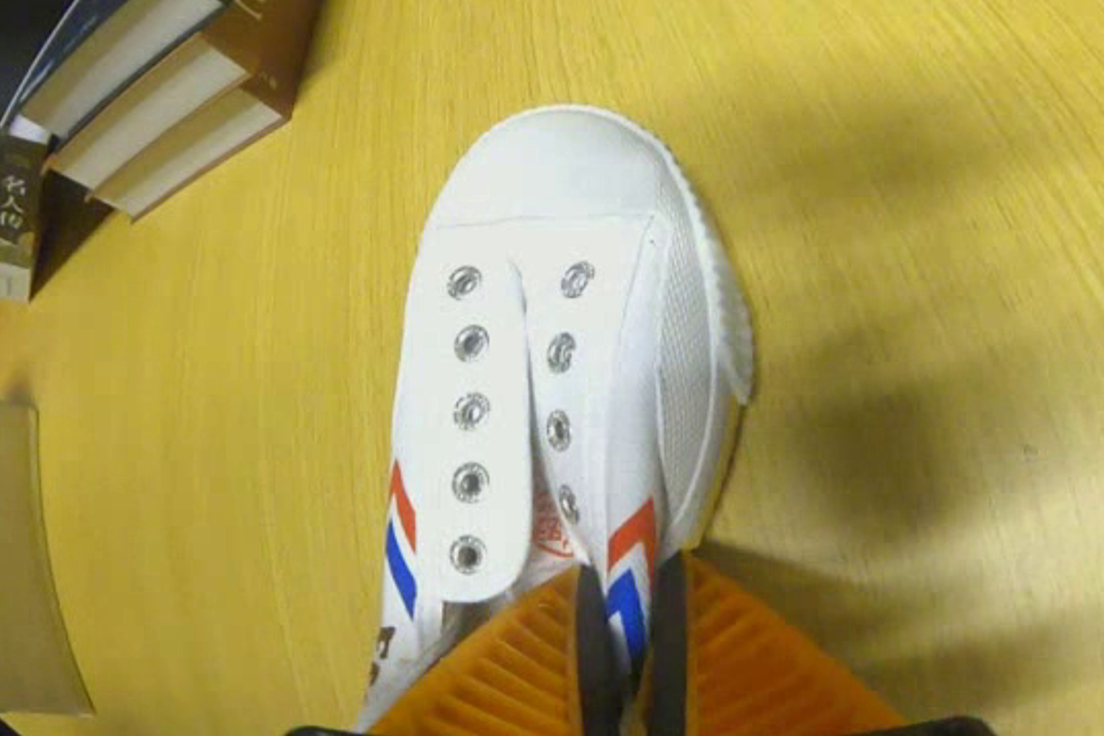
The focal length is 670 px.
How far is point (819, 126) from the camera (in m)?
0.203
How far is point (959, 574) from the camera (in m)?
0.142
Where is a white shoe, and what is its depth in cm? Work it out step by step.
Location: (570, 389)
Edges: (395, 409), (730, 446)
Apparent size = √((730 - 395)² + (446 - 409)²) = 337 px
Actual size ≈ 8.2 cm
Distance = focal length · actual size / apparent size = 670 · 8.2 / 337 = 16.3 cm
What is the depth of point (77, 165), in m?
0.298
